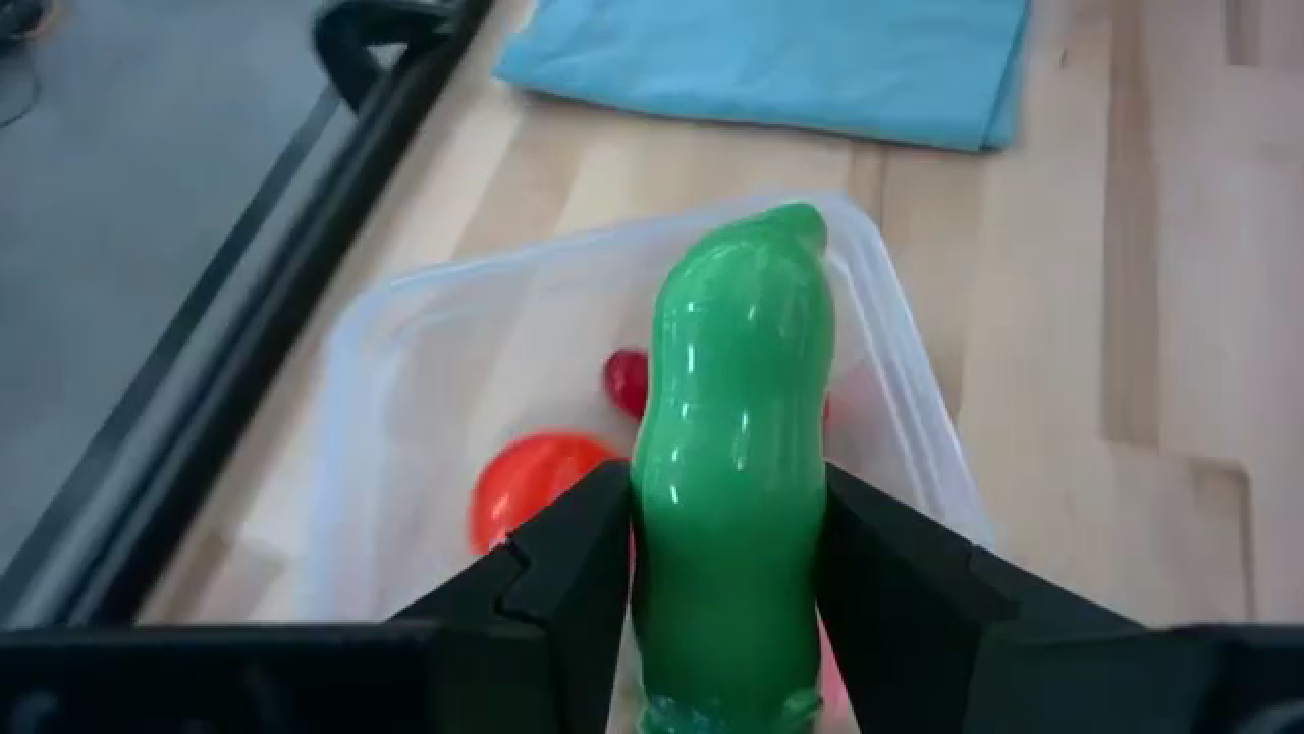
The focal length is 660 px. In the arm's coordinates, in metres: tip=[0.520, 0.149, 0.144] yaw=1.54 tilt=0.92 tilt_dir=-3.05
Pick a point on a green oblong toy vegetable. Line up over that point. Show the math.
Green oblong toy vegetable: pixel (736, 449)
Spot straight below the gripper: (718, 488)
Gap right in the image ≈ 0.004 m
Gap up in the image ≈ -0.004 m
Image right, in the arm's axes = (cos(yaw), sin(yaw)) = (cos(1.54), sin(1.54)) = (0.031, 1.000)
Image up, in the arm's axes = (-sin(yaw), cos(yaw)) = (-1.000, 0.031)
Move = gap right × image right + gap up × image up = 0.004 × (0.031, 1.000) + (-0.004) × (-1.000, 0.031) = (0.004, 0.004) m
Target = tip + move = (0.520, 0.149) + (0.004, 0.004) = (0.524, 0.153) m
Distance to move = √(0.004² + 0.004²) = 0.006 m
Already lined up (within 0.02 m)? 0.006 < 0.02, so yes
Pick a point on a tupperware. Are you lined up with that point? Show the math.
Tupperware: pixel (426, 368)
Spot straight below the gripper: (718, 488)
Gap right in the image ≈ -0.133 m
Gap up in the image ≈ 0.112 m
Image right, in the arm's axes = (cos(yaw), sin(yaw)) = (cos(1.54), sin(1.54)) = (0.031, 1.000)
Image up, in the arm's axes = (-sin(yaw), cos(yaw)) = (-1.000, 0.031)
Move = gap right × image right + gap up × image up = -0.133 × (0.031, 1.000) + 0.112 × (-1.000, 0.031) = (-0.116, -0.130) m
Target = tip + move = (0.520, 0.149) + (-0.116, -0.130) = (0.404, 0.019) m
Distance to move = √((-0.116)² + (-0.130)²) = 0.174 m
Lined up (within 0.02 m)? 0.174 ≥ 0.02, so no
